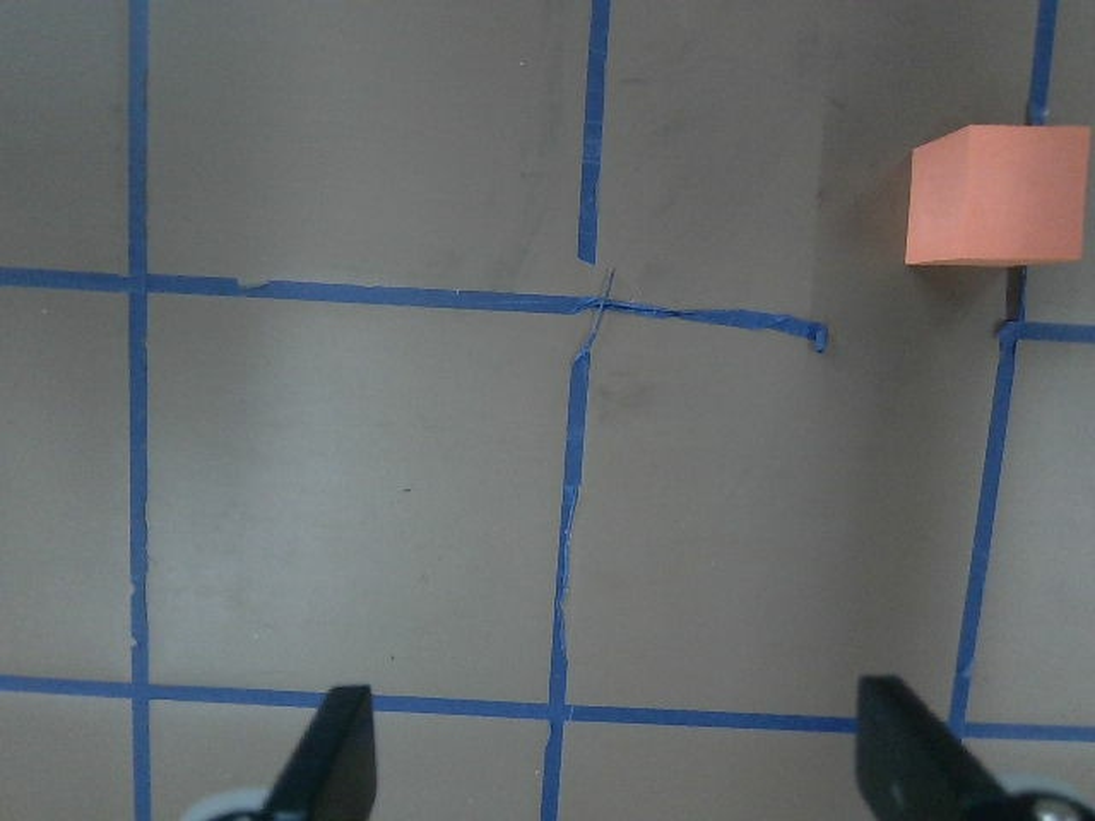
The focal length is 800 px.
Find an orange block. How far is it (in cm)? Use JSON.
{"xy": [998, 195], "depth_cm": 37.1}
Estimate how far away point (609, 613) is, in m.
0.460
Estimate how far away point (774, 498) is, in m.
0.451
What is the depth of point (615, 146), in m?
0.425
